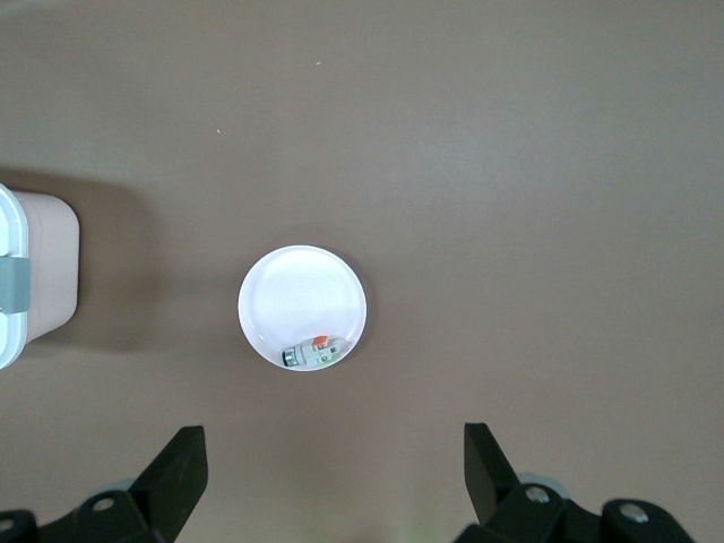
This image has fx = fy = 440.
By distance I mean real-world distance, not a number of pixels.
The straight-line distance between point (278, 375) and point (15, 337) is 32.8 centimeters.
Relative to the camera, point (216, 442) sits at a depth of 68.1 centimeters.
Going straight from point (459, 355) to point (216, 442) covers 40.0 centimeters.
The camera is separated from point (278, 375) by 66.1 centimeters.
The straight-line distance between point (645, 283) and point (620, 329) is 7.5 centimeters.
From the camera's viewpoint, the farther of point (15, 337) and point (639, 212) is point (639, 212).
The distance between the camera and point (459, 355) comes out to 64.6 centimeters.
